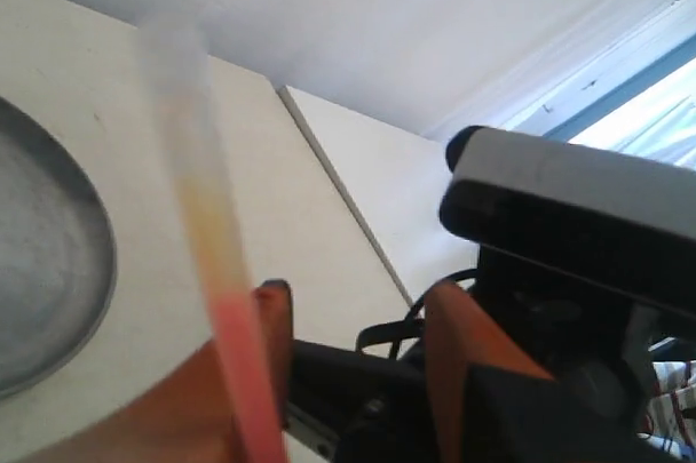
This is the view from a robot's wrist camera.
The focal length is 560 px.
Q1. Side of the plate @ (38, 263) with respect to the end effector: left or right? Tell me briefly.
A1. From what I can see, left.

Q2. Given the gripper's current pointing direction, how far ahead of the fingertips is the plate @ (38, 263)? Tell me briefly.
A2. About 0.245 m along the axis.

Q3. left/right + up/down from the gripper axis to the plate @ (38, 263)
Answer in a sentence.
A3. The gripper should go 0.223 m left and 0.127 m down.

